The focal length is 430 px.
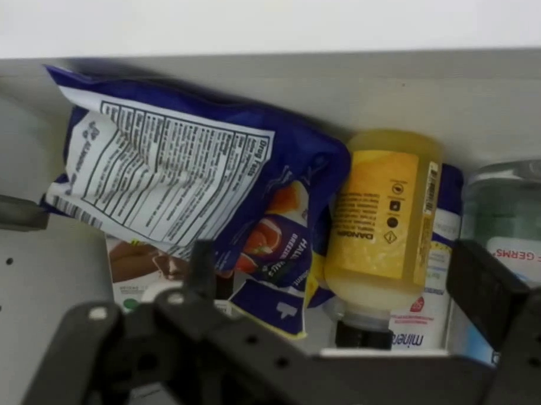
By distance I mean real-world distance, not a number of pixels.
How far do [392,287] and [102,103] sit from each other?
0.502 ft

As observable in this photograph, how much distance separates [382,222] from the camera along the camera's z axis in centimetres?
19.7

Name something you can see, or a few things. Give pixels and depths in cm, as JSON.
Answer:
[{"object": "yellow bottle", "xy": [381, 211], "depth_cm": 19.9}]

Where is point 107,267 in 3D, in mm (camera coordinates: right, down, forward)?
(-137, 55, 358)

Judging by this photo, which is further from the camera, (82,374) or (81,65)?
(81,65)

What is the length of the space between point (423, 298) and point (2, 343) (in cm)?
27.1

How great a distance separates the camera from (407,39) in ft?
0.451

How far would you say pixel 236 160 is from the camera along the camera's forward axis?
212mm

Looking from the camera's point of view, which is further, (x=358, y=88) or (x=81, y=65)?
(x=81, y=65)

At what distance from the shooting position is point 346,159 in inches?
8.43

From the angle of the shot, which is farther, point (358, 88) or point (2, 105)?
point (2, 105)

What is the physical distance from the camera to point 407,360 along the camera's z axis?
0.314ft

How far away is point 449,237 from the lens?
249mm

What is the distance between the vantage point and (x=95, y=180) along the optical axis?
0.218 meters

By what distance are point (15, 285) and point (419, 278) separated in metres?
0.257

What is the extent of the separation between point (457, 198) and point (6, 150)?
27.3cm

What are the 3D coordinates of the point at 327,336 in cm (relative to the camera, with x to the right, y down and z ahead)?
(4.1, 9.9, 32.1)

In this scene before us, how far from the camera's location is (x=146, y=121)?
7.60 inches
